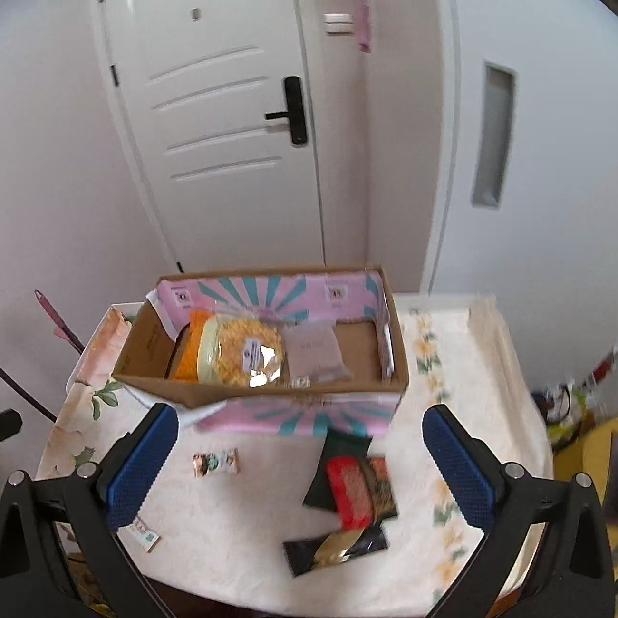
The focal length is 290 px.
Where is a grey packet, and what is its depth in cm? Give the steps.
Pixel: (314, 354)
Opposite edges: (286, 358), (340, 348)
Size in pixels = sqrt((340 - 286)^2 + (358 - 348)^2) = 55 px
Physical size ≈ 6.8 cm
Distance from the camera = focal length * physical size / size in pixels = 290 * 6.8 / 55 = 35.9 cm
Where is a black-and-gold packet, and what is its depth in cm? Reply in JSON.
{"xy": [335, 546], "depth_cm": 22.4}
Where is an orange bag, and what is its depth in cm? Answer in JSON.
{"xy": [186, 354], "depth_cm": 36.0}
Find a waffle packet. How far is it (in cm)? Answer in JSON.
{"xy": [245, 352], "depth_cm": 34.3}
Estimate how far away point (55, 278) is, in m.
0.712
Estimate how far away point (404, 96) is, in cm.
34.9
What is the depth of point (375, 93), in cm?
57.2
